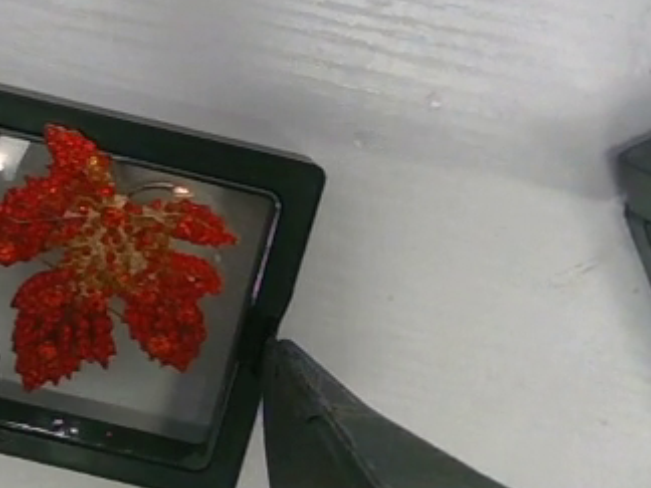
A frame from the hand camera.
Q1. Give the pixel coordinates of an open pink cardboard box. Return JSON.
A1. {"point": null}

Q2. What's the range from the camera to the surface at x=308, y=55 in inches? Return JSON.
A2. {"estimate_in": 6.2}

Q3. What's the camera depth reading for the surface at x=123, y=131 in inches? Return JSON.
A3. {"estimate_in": 5.9}

